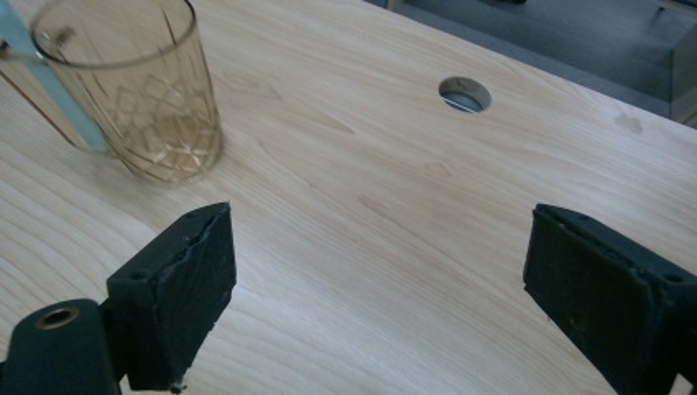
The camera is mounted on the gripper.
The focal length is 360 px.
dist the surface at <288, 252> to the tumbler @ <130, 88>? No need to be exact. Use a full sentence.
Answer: In the real scene, the surface at <288, 252> and the tumbler @ <130, 88> are separated by 0.13 m, point to point.
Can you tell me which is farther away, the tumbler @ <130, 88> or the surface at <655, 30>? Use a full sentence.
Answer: As for the tumbler @ <130, 88> and the surface at <655, 30>, the farther away is the surface at <655, 30>.
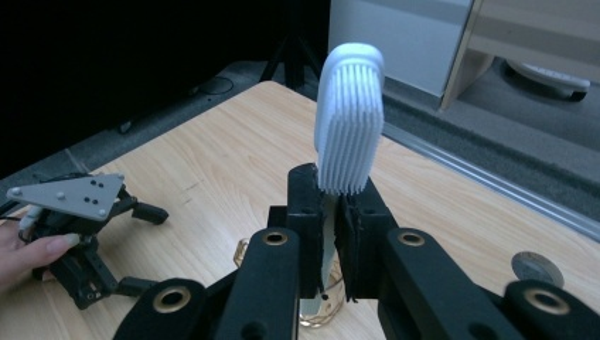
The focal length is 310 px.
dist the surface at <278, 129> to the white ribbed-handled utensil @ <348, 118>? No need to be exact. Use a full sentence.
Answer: In the real scene, the surface at <278, 129> and the white ribbed-handled utensil @ <348, 118> are separated by 0.47 m, point to point.
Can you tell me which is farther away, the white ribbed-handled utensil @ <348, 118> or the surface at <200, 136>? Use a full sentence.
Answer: As for the white ribbed-handled utensil @ <348, 118> and the surface at <200, 136>, the farther away is the surface at <200, 136>.
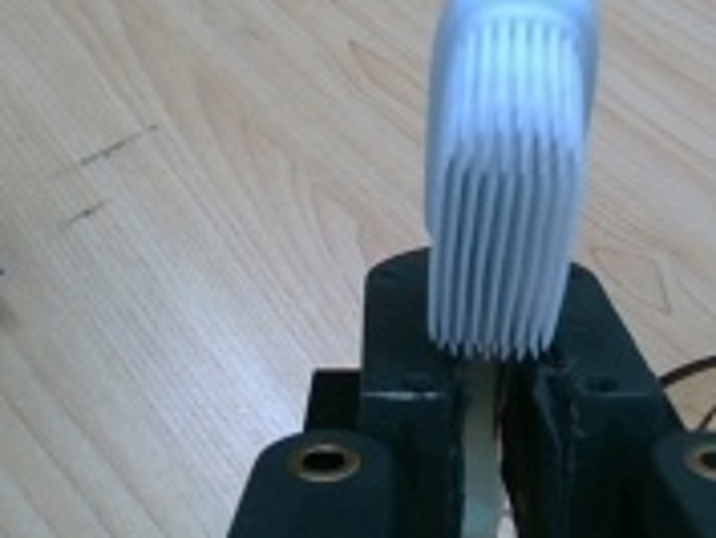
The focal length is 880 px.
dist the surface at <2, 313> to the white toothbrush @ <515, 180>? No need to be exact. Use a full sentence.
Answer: In the real scene, the surface at <2, 313> and the white toothbrush @ <515, 180> are separated by 0.23 m, point to point.
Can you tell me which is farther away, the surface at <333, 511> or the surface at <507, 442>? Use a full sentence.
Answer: As for the surface at <333, 511> and the surface at <507, 442>, the farther away is the surface at <507, 442>.
